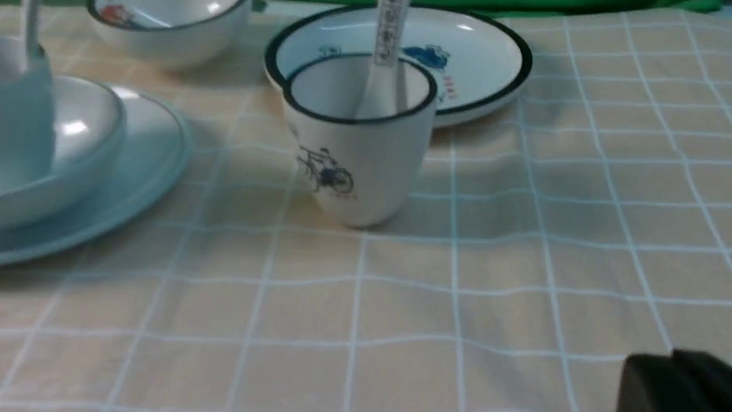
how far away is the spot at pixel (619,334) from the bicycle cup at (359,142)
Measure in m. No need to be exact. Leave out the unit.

0.15

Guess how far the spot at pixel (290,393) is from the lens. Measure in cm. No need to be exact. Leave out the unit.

29

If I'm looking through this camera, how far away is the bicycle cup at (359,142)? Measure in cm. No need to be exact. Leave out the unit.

33

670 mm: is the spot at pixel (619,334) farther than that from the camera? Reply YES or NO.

NO

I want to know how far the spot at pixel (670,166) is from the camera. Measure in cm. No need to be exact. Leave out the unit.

43

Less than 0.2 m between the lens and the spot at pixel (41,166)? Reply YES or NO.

NO

